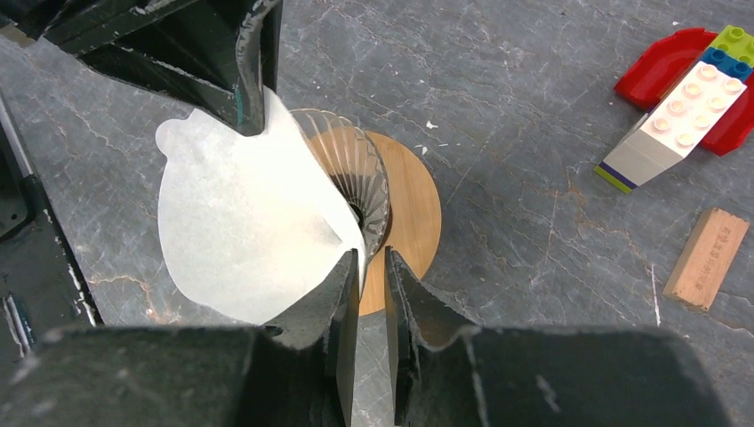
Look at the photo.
Measured only along the gripper's pointing direction, how far away from the fingertips is the small wooden block at column 718, row 233? Round it.
=> About 8 cm
Left or right of the gripper: the small wooden block at column 718, row 233?
=> Right
